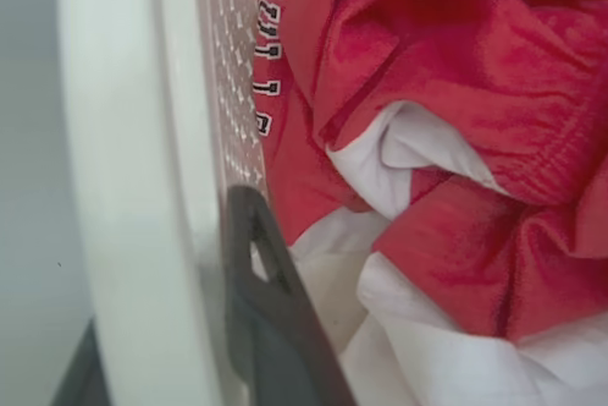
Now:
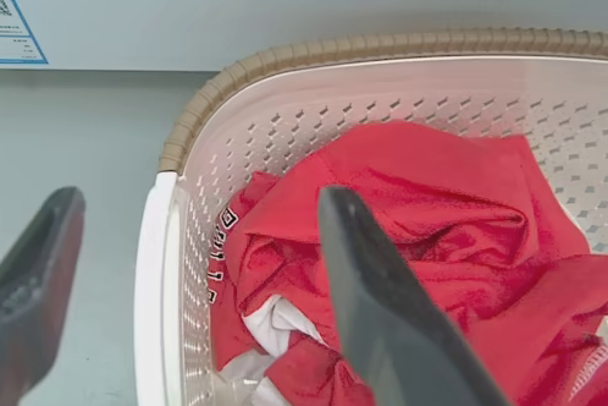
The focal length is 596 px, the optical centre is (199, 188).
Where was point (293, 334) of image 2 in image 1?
[421, 175]
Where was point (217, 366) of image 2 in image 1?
[285, 238]
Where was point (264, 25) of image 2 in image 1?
out of view
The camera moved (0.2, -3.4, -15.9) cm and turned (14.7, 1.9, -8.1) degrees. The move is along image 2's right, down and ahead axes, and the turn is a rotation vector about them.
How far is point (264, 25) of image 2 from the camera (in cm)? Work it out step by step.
Same point in image 1: out of view, so can't triangulate
Depth by eye ≈ 32.6 cm
